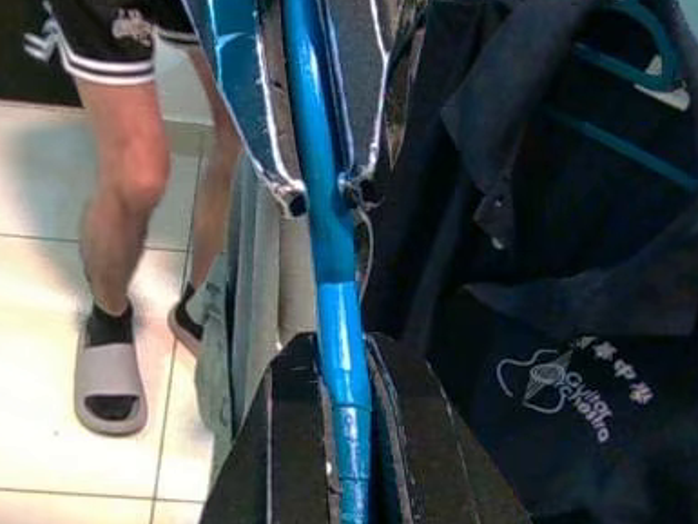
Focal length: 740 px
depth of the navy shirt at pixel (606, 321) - 18 in
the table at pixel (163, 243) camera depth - Table not visible
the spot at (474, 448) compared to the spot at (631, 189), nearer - The spot at (474, 448)
